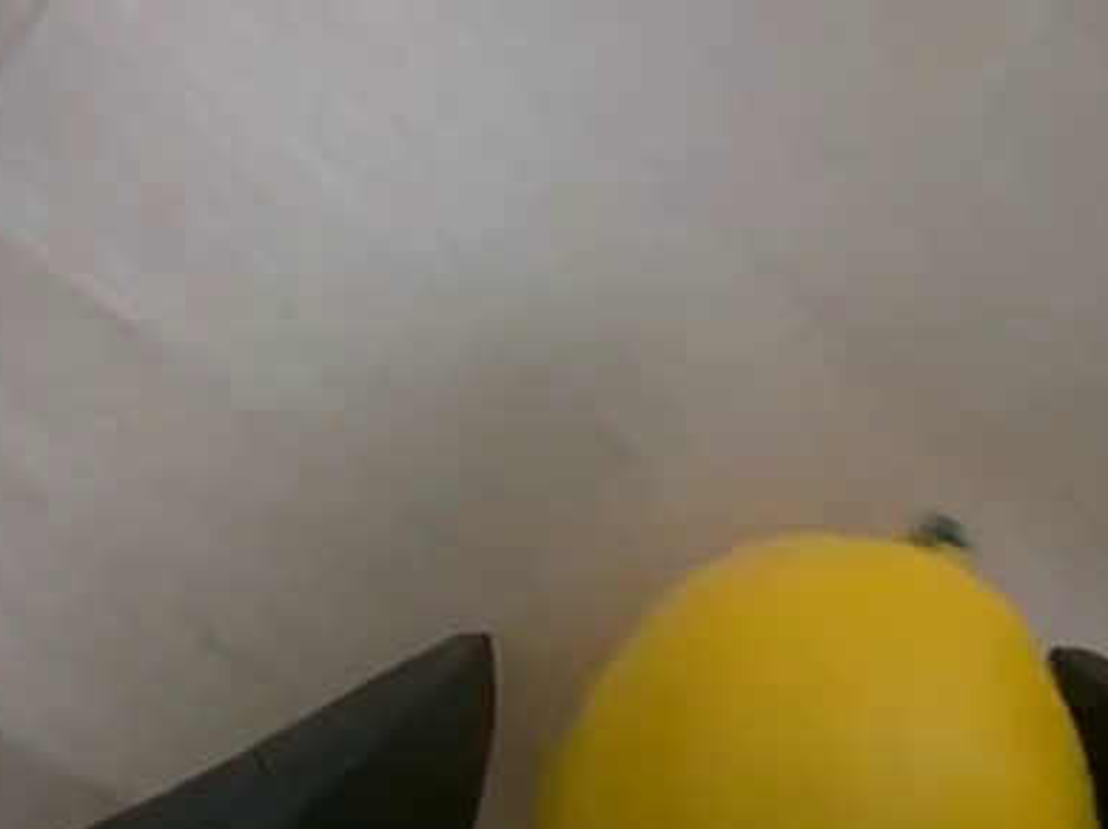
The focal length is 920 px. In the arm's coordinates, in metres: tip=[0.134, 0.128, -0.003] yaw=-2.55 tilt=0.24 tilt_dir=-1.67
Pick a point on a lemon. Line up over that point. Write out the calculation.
Lemon: pixel (816, 784)
Where the gripper would land: (780, 674)
Offset right in the picture ≈ -0.006 m (measured in the arm's xy plane; from this camera angle, the point appears right of the landing spot)
Offset up in the picture ≈ 0.004 m
Picture right, in the arm's axes = (cos(yaw), sin(yaw)) = (cos(-2.55), sin(-2.55)) = (-0.830, -0.558)
Picture up, in the arm's axes = (-sin(yaw), cos(yaw)) = (0.558, -0.830)
Move = offset right · picture right + offset up · picture up = -0.006 · (-0.830, -0.558) + 0.004 · (0.558, -0.830) = (0.007, 0.000) m
Goal = tip + move = (0.134, 0.128) + (0.007, 0.000) = (0.141, 0.128) m
Length of the move = √(0.007² + 0.000²) = 0.007 m
Lined up before the move (within 0.02 m)? 0.007 < 0.02, so yes
